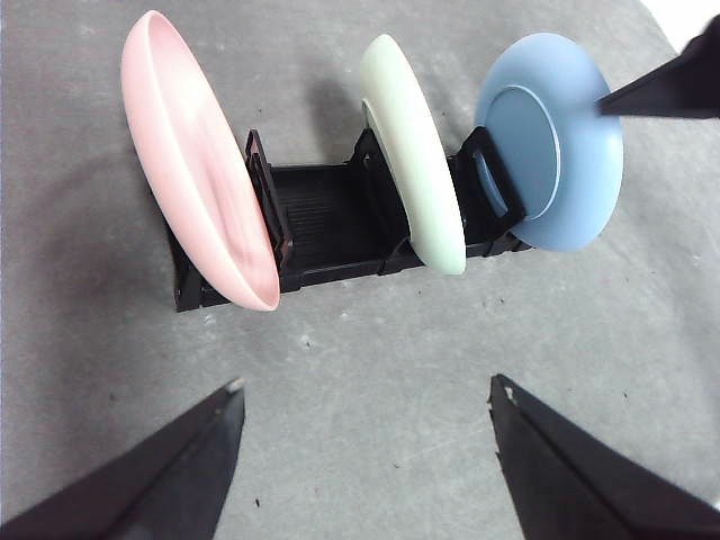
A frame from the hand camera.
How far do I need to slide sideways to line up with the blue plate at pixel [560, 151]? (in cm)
Maybe 15.3 cm right.
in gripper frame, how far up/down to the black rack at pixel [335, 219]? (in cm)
In the gripper frame, the vertical correction needed to align with the black rack at pixel [335, 219] is 5.3 cm down.
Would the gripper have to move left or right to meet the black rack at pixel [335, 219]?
Left, no doubt.
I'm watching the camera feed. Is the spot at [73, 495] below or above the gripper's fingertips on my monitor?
The spot at [73, 495] appears below the gripper's fingertips in the photo.
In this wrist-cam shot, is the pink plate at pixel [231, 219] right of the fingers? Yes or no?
no
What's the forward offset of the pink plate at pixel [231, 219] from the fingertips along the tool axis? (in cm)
27.1 cm along the approach axis.
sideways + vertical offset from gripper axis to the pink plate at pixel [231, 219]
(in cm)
To center the pink plate at pixel [231, 219] on the tool axis, the gripper moves 10.5 cm left and 2.8 cm down.
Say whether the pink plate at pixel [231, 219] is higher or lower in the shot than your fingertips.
In the shot, the pink plate at pixel [231, 219] appears higher than the fingertips.
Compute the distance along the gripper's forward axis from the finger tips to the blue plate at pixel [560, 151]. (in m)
The blue plate at pixel [560, 151] is 0.313 m ahead.
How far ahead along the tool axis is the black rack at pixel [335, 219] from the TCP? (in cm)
It's 36.6 cm.
